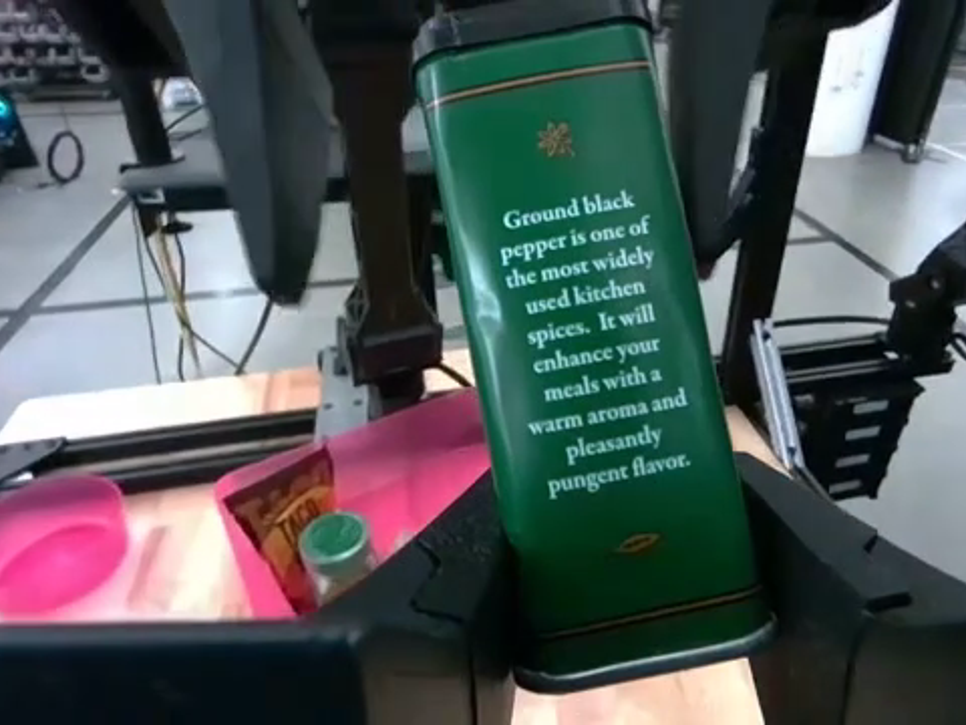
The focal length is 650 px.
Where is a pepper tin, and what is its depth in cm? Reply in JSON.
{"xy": [586, 353], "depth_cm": 7.4}
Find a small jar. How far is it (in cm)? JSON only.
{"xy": [333, 548], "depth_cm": 40.9}
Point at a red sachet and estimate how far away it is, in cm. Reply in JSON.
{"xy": [282, 512], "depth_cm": 45.7}
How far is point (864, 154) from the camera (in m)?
4.420
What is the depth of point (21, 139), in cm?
394.6
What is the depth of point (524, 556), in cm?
7.5
